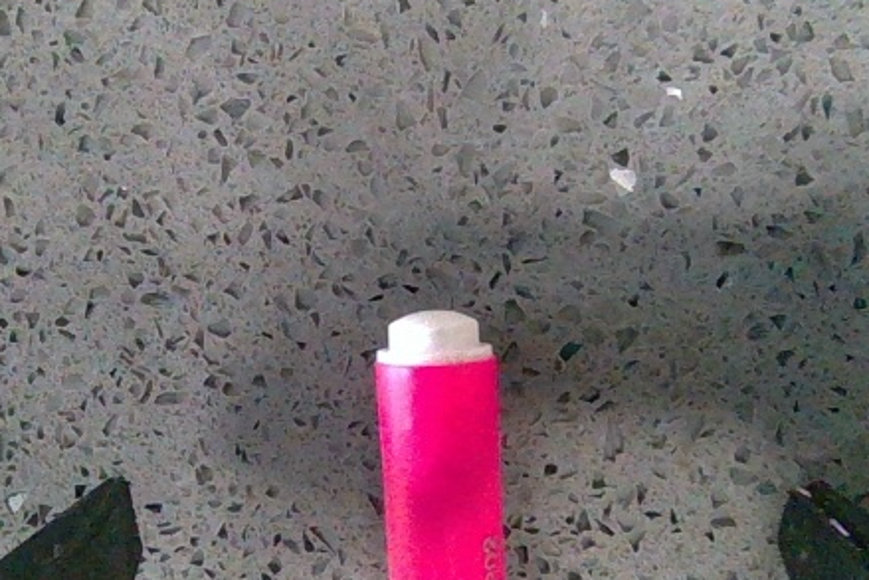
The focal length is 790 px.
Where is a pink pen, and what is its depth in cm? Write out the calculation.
Position in the image: (446, 557)
Edge pixels: (387, 557), (503, 550)
Span in pixels = √((503 − 387)² + (557 − 550)²) = 116 px
Physical span ≈ 1.5 cm
Distance from the camera = focal length × physical span ÷ span in pixels = 790 × 1.5 ÷ 116 = 10.2 cm
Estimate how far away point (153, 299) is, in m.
0.115
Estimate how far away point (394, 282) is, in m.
0.110
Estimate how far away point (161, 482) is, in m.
0.117
